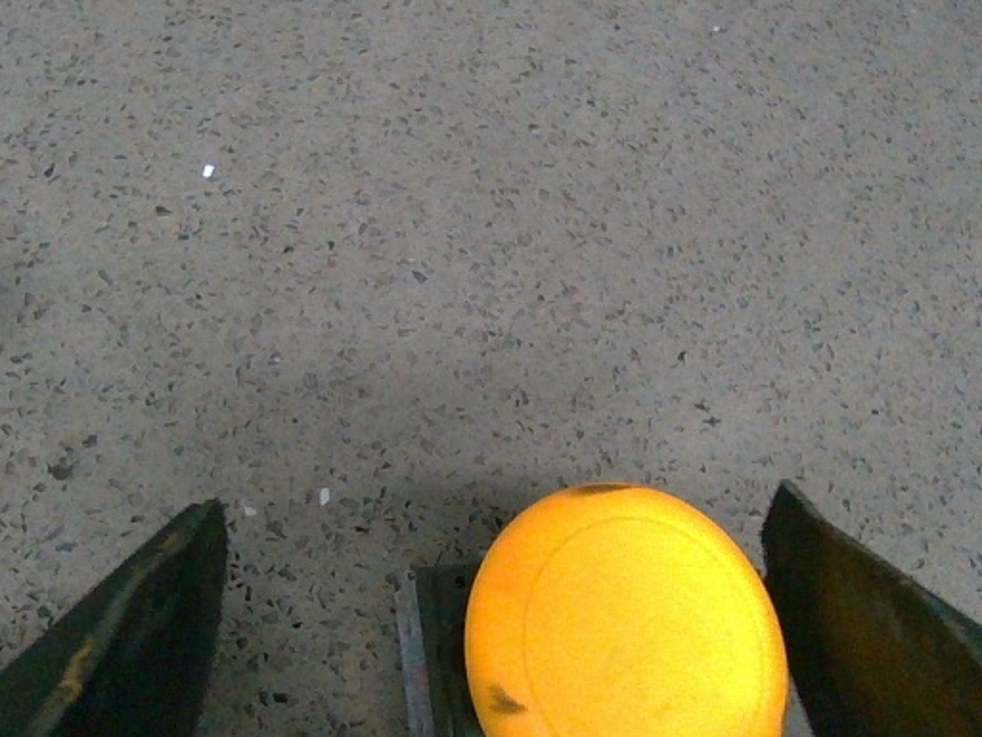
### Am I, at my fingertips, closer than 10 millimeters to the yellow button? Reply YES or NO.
NO.

